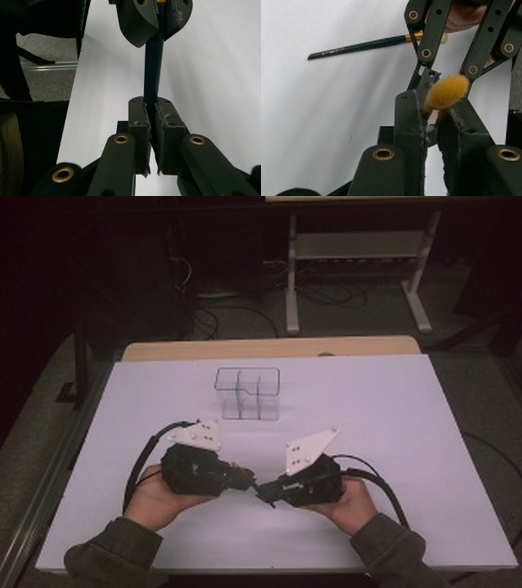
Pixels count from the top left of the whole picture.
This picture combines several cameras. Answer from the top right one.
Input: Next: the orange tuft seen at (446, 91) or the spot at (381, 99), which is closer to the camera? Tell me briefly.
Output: It looks like the orange tuft seen at (446, 91) is nearer.
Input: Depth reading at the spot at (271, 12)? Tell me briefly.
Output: Roughly 0.306 m.
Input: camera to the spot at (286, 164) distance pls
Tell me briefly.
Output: I'd estimate 0.220 m.
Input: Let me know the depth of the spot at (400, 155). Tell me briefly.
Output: Somewhere near 0.073 m.
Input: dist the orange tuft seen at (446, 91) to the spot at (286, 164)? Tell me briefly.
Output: That's roughly 0.181 m.
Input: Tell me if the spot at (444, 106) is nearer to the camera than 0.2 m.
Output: yes
